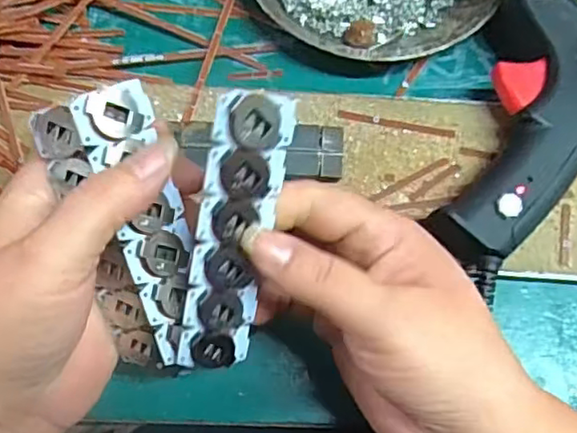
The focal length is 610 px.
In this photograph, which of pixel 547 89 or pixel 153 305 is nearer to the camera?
pixel 153 305

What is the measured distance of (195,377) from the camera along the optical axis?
0.294 meters

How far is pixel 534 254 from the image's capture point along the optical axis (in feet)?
1.012

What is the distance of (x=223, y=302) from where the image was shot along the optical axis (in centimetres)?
23.2

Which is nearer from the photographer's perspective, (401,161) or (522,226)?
(522,226)

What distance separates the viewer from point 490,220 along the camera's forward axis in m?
0.282

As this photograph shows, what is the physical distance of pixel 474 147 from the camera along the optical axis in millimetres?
323

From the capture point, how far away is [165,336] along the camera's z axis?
23.4cm

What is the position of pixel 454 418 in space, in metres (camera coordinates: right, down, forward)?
(0.057, 0.071, 0.213)

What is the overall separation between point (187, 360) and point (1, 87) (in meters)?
0.180

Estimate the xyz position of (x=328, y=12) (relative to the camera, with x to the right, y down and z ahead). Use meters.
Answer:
(0.020, -0.107, 0.343)

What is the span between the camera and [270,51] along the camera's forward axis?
342mm

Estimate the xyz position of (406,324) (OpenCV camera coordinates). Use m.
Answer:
(0.039, 0.036, 0.206)

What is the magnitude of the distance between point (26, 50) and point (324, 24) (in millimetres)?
159

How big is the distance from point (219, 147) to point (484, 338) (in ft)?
0.373

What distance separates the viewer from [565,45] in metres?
0.309

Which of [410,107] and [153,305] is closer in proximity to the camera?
[153,305]

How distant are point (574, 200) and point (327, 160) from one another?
4.89 inches

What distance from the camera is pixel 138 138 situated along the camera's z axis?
222 millimetres

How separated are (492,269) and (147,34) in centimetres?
21.6

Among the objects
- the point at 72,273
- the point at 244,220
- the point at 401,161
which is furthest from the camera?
the point at 401,161

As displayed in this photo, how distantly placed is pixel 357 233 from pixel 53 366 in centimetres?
12.1

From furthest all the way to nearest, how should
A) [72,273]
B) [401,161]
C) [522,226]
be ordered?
[401,161]
[522,226]
[72,273]
